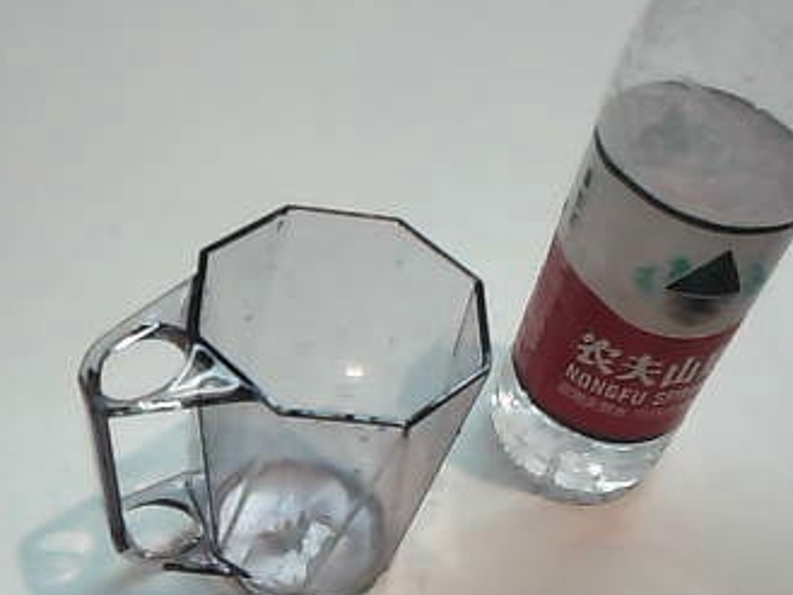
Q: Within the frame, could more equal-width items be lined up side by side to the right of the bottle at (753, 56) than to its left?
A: No.
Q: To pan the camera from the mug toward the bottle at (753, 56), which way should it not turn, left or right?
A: Left.
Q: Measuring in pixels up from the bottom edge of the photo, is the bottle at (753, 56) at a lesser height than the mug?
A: No.
